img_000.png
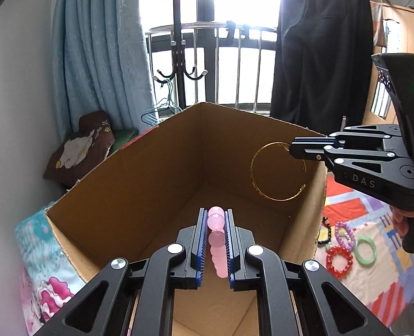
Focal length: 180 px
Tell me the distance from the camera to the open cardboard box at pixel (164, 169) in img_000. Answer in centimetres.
approximately 29.6 centimetres

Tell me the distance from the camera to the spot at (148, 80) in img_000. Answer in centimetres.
approximately 81.1 centimetres

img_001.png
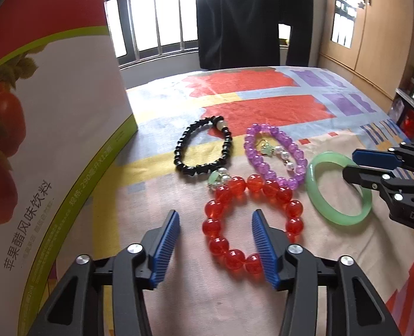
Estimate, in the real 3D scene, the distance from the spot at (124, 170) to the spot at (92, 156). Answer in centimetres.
approximately 3.4 centimetres

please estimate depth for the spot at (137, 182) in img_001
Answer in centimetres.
approximately 14.9 centimetres

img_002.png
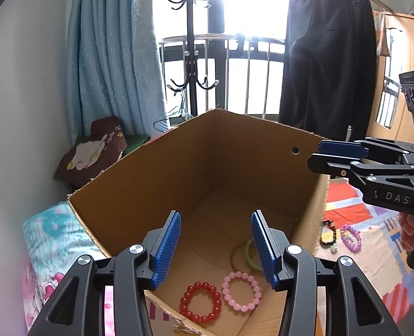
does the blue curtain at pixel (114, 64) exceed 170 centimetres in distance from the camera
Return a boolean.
false

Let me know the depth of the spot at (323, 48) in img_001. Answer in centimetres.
approximately 94.1 centimetres

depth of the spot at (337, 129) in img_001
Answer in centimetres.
approximately 18.6 centimetres

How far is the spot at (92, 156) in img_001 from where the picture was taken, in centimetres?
approximately 13.8 centimetres

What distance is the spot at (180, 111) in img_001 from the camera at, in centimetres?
approximately 21.1 centimetres

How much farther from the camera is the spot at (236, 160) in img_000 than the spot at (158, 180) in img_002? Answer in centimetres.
7.5 centimetres

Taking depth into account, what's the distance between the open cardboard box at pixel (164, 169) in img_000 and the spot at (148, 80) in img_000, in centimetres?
approximately 71.5 centimetres

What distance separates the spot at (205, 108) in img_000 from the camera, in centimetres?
approximately 32.5 centimetres

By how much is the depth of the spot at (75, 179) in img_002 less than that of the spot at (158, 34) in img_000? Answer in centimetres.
13.1 centimetres

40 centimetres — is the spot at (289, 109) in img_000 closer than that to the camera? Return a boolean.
false

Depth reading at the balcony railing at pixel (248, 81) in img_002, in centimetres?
approximately 101.0 centimetres

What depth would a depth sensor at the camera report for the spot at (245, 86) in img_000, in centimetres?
approximately 104.3 centimetres

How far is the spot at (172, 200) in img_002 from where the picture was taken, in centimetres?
approximately 32.9 centimetres

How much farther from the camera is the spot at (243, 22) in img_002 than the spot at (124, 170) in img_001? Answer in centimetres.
68.5 centimetres

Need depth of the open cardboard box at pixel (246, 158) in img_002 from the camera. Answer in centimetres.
approximately 37.1 centimetres

